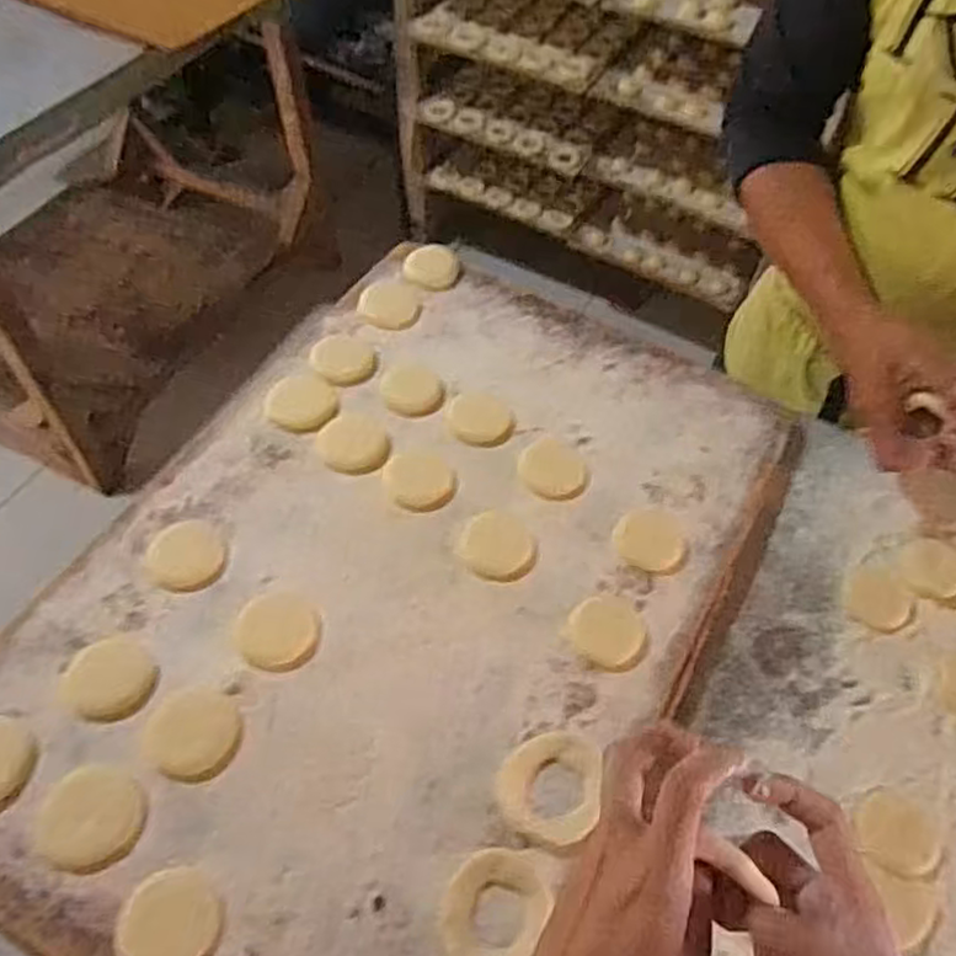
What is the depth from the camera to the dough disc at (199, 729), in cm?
53.5
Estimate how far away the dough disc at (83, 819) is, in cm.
50.0
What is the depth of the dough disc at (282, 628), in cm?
57.7
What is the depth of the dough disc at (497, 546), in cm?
63.2
